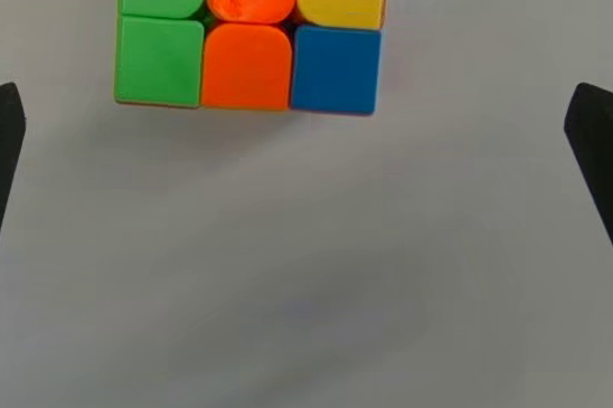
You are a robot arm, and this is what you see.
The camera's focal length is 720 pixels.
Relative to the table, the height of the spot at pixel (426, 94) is 0 mm.
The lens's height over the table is 209 mm.
